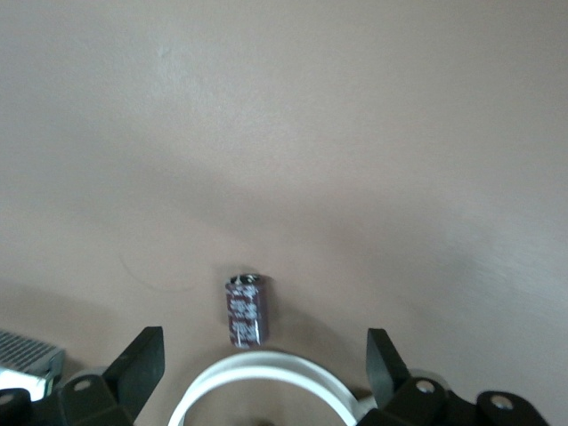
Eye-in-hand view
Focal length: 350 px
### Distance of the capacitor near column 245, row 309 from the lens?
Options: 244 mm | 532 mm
244 mm

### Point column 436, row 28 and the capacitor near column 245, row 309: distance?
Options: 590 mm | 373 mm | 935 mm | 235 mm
235 mm

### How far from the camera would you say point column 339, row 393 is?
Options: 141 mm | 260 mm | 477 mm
260 mm

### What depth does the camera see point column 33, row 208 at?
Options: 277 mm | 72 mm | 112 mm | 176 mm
277 mm

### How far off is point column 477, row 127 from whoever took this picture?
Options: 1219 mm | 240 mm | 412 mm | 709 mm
240 mm

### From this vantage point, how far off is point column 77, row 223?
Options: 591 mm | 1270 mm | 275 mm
275 mm

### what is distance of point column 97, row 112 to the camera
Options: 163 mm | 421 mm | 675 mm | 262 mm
262 mm

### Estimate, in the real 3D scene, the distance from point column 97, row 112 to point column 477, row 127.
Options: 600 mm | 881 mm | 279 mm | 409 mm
279 mm

